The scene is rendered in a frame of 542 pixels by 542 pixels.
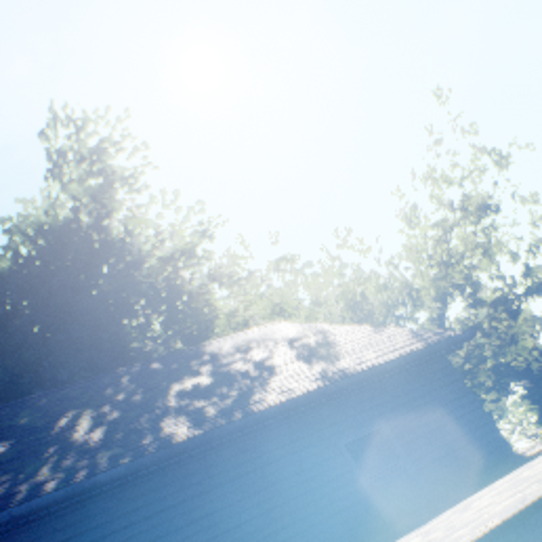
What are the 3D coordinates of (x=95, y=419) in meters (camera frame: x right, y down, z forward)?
(-3.03, 2.71, 12.22)

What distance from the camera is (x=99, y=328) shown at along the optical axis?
23166 millimetres

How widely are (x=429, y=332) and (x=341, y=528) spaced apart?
4.91 m

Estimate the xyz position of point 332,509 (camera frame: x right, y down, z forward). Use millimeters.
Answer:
(952, 3677, 9821)

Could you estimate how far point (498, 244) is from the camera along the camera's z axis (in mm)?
21557

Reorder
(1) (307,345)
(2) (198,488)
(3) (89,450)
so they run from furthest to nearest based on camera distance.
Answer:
(1) (307,345), (3) (89,450), (2) (198,488)

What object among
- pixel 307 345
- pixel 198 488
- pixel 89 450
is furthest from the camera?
pixel 307 345

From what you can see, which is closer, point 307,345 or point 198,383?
point 198,383

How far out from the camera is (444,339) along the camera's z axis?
1242 centimetres

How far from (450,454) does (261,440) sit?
335 cm

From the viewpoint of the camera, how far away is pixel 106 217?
89.6 feet

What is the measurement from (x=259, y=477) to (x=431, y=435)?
3236mm

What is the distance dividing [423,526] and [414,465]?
3.86 meters

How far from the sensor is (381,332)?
14.2 m

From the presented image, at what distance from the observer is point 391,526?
9076mm

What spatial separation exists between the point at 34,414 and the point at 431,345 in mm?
7826

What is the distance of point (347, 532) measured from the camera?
962 centimetres

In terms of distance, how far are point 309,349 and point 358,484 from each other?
4287 millimetres

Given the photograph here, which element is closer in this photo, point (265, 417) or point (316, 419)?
point (265, 417)

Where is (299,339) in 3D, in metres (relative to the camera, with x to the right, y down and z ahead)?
(0.72, 1.66, 15.55)

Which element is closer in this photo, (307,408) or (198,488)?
(198,488)

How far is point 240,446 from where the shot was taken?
10.2m

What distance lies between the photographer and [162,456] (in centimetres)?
935
